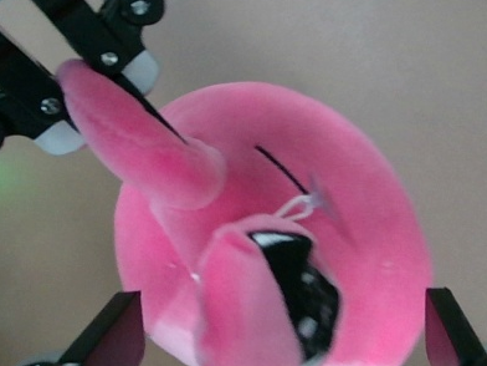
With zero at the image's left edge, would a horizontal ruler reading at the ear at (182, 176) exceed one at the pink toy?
No
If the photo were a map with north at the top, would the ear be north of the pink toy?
Yes
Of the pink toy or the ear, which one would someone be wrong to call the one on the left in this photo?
The pink toy
